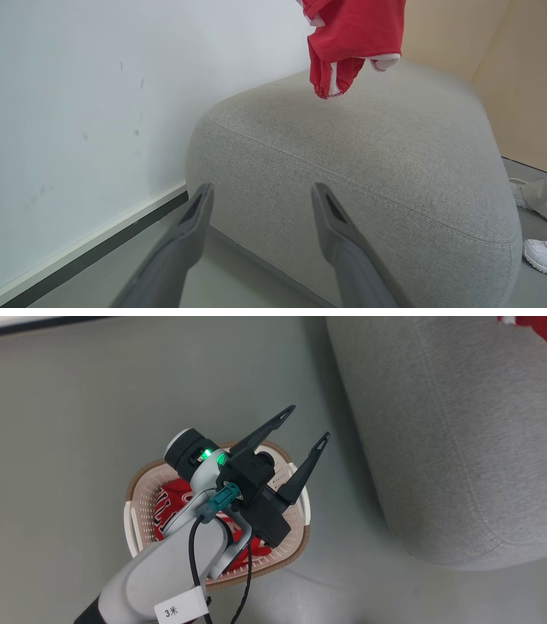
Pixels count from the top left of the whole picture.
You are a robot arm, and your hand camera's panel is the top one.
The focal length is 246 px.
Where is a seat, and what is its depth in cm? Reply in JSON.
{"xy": [366, 157], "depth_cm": 35.0}
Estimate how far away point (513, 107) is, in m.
1.122
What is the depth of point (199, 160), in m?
0.450
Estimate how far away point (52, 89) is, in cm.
34.9
